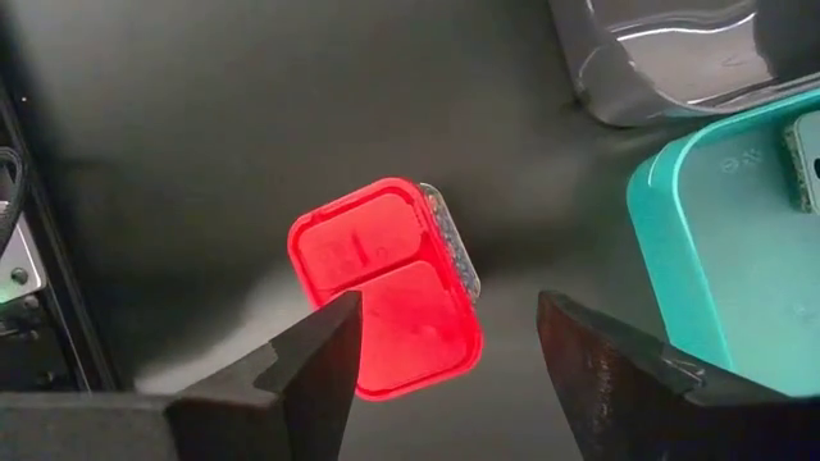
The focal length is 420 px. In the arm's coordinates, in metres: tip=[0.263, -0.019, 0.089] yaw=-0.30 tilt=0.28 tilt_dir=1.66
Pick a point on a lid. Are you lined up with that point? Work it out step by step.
Lid: at (365, 242)
Spot straight below the gripper: (453, 292)
Offset right in the picture: about -0.028 m
Offset up in the picture: about 0.015 m
Picture right, in the arm's axes = (cos(yaw), sin(yaw)) = (cos(-0.30), sin(-0.30)) = (0.955, -0.296)
Picture up, in the arm's axes = (-sin(yaw), cos(yaw)) = (0.296, 0.955)
Move = offset right * picture right + offset up * picture up = -0.028 * (0.955, -0.296) + 0.015 * (0.296, 0.955) = (-0.022, 0.023) m
New position = tip + move = (0.263, -0.019) + (-0.022, 0.023) = (0.241, 0.004) m
Distance to move = sqrt((-0.022)^2 + 0.023^2) = 0.032 m
Lined up (within 0.02 m)? 0.032 >= 0.02, so no
